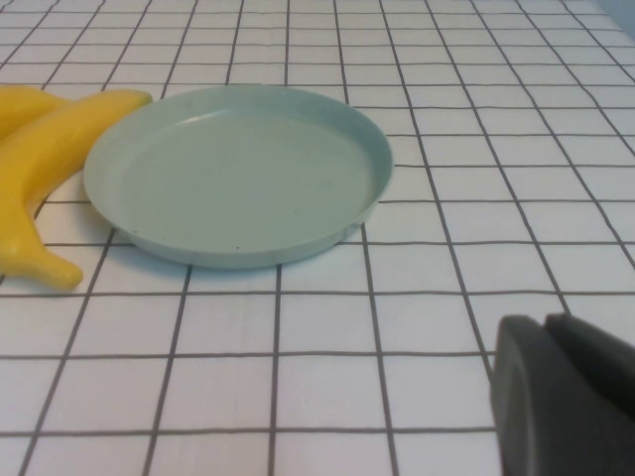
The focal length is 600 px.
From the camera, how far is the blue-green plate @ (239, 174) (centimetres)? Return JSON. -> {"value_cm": 39.2}
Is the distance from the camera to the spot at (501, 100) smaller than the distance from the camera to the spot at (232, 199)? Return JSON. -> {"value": false}
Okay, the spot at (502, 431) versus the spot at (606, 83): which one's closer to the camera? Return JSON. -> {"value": "spot at (502, 431)"}
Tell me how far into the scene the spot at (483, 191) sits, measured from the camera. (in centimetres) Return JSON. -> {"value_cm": 38.8}
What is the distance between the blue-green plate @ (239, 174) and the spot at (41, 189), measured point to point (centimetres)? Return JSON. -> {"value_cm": 11.9}
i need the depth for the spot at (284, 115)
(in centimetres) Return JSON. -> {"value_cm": 44.6}
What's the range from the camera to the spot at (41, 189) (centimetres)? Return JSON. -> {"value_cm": 36.1}
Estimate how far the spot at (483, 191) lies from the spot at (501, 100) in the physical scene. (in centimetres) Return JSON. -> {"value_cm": 13.6}
